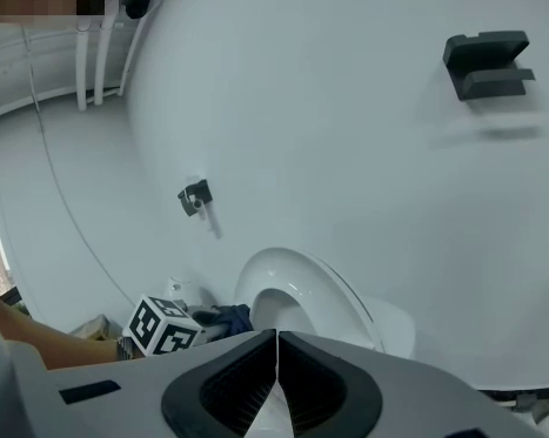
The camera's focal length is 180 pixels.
[request] What's the straight distance from the spot at (236, 244) over to the spot at (341, 202) in cm? Just the number.
[reply] 56
[request] Please report the distance between the lens and the spot at (312, 296). Answer in cm. Just the number.
[reply] 25
[request] Compute the depth of the spot at (120, 312) in camera coordinates. Answer in cm. Just the number.
[reply] 116
